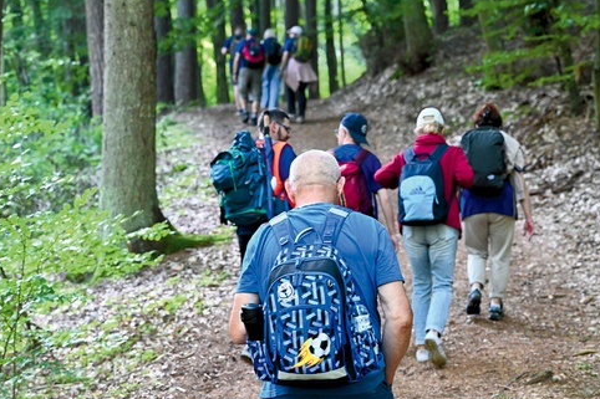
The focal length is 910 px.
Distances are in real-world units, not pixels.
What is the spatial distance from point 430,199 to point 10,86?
1807 centimetres

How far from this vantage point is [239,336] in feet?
11.5

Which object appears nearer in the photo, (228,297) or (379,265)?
(379,265)

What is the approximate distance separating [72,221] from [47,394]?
1967 mm

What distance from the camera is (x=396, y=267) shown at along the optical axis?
3389 mm

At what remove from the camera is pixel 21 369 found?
6.87m

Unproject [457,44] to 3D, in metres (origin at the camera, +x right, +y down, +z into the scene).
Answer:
(4.01, -3.96, 23.44)

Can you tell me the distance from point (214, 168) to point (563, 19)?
21.1 feet

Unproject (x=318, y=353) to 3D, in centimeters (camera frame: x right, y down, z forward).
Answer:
(6, 53, 310)

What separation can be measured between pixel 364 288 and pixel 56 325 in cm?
718

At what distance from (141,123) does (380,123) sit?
9917mm

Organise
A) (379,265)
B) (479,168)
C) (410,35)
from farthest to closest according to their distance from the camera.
(410,35), (479,168), (379,265)

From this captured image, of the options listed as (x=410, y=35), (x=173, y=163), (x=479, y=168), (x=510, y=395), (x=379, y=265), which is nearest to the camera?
(x=379, y=265)

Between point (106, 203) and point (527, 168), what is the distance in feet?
23.4

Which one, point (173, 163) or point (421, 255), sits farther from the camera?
point (173, 163)

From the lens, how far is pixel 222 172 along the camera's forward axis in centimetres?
677

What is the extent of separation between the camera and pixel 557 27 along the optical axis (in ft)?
45.9

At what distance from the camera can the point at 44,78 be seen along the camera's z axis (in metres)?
24.9

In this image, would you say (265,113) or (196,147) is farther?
(196,147)

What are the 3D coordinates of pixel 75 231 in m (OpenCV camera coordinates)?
(-1.68, 0.24, 6.80)

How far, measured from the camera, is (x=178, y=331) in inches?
345

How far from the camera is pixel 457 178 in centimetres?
714

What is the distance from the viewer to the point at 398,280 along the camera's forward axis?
11.1 feet
